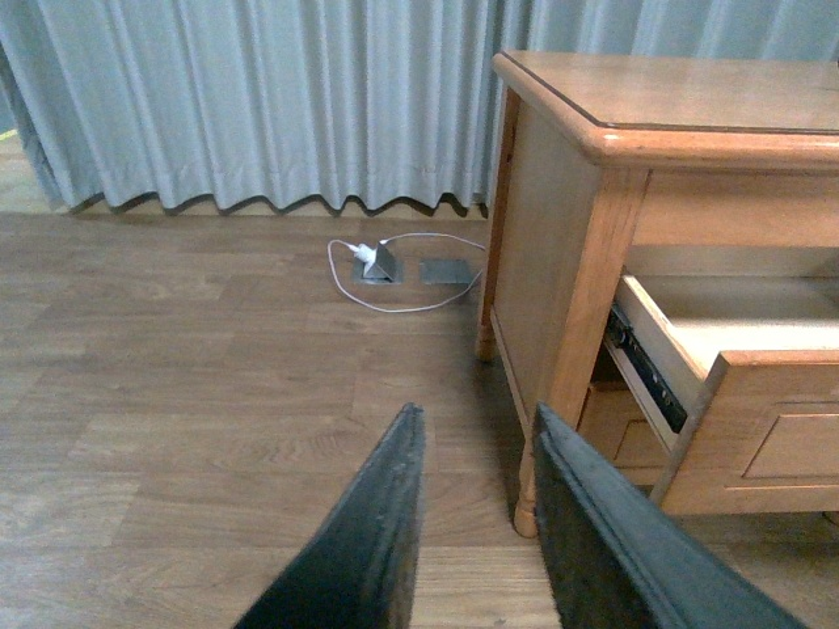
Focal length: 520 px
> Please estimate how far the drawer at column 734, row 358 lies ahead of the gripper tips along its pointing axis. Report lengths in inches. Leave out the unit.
6.6
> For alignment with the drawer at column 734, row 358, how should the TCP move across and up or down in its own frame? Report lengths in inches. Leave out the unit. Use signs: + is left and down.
[-6.7, 3.8]
